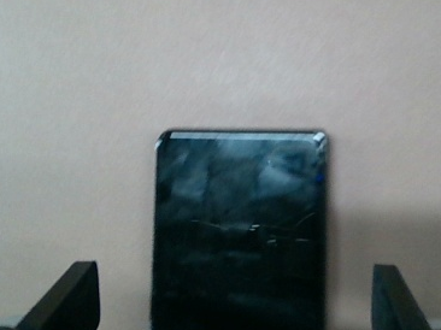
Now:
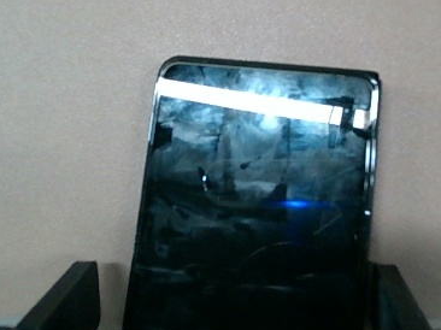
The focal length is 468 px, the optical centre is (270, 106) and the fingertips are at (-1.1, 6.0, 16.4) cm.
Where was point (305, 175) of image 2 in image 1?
[272, 215]
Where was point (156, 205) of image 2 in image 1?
[164, 245]
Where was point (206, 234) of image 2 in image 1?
[202, 266]
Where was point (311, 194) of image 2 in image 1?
[279, 229]
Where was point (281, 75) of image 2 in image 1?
[249, 139]
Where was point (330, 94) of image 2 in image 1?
[287, 152]
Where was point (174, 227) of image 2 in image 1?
[178, 261]
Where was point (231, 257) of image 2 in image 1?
[221, 283]
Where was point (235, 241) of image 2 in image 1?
[224, 271]
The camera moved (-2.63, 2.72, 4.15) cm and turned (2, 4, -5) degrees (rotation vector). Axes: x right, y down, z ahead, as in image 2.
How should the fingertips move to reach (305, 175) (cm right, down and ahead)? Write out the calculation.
Same point in image 1: (272, 215)
Lens distortion: small
Without the rotation = (272, 215) rotated by (-2, -4, 5) degrees = (229, 231)
Disparity in x = 229 − 305 = -76 px
Pixels from centre = 229 − 270 = -41 px
Depth = (focal length × move right − pixels from centre × move ahead) / disparity = (468 × (-2.63) − (-41) × 4.15) / (-76) = (-1230.84 − (-170.15)) / (-76) = -1060.69 / (-76) = 14.0 cm
Right of the camera = (x − centre x) × depth / focal length = (305 − 270) × 14.0 / 468 = 1.0 cm
Down from the camera = (y − centre y) × depth / focal length = (175 − 106) × 14.0 / 468 = 2.1 cm
From the fingertips = (right, down, depth) − fingertips = (1.0, 2.1, 14.0) − (-1.1, 6.0, 16.4) = (2.1, -3.9, -2.4) cm
Would closing now pinch that exact spot? no
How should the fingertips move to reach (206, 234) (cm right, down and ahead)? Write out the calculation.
Same point in image 1: (202, 266)
Lens distortion: small
Without the rotation = (202, 266) rotated by (-2, -4, 5) degrees = (152, 279)
Disparity in x = 152 − 206 = -54 px
Pixels from centre = 152 − 270 = -118 px
Depth = (focal length × move right − pixels from centre × move ahead) / disparity = (468 × (-2.63) − (-118) × 4.15) / (-54) = (-1230.84 − (-489.7)) / (-54) = -741.14 / (-54) = 13.7 cm
Right of the camera = (x − centre x) × depth / focal length = (206 − 270) × 13.7 / 468 = -1.9 cm
Down from the camera = (y − centre y) × depth / focal length = (234 − 106) × 13.7 / 468 = 3.7 cm
From the fingertips = (right, down, depth) − fingertips = (-1.9, 3.7, 13.7) − (-1.1, 6.0, 16.4) = (-0.8, -2.3, -2.7) cm
Would closing now pinch that exact spot? no
